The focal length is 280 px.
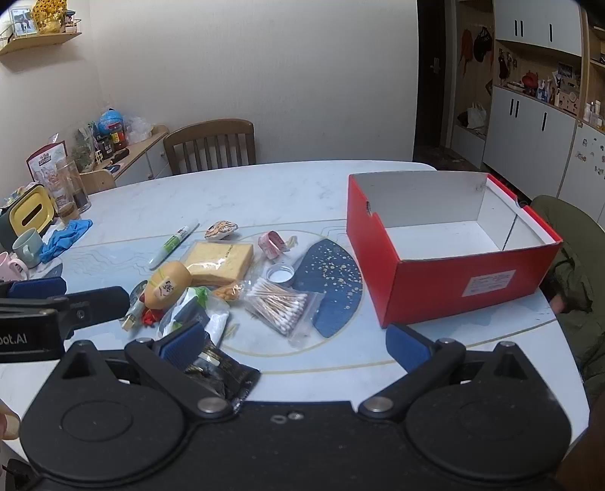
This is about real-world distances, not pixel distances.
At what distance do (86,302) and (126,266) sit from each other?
0.40 meters

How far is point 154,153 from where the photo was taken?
109.3 cm

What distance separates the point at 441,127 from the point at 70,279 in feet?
11.62

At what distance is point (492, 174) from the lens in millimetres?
2197

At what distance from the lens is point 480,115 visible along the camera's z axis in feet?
7.10

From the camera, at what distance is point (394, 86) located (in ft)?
3.83

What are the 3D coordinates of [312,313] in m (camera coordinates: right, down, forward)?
(0.019, 0.068, 0.344)

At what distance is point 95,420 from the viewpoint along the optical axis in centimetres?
4.1

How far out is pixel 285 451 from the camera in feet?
0.14

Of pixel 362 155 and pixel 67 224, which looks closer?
pixel 67 224

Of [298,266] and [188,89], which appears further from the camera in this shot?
[188,89]

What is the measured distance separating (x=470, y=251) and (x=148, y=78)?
1477 millimetres

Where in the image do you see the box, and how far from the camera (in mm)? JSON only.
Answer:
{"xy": [465, 283], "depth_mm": 287}

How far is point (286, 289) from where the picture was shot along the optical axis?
373 millimetres

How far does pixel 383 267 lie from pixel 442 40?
3.33 metres

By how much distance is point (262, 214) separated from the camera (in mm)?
549

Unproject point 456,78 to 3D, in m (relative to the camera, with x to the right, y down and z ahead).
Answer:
(1.730, -1.963, 2.234)

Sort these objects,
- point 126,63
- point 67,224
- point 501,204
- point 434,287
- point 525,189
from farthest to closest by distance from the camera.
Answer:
point 525,189, point 126,63, point 67,224, point 501,204, point 434,287
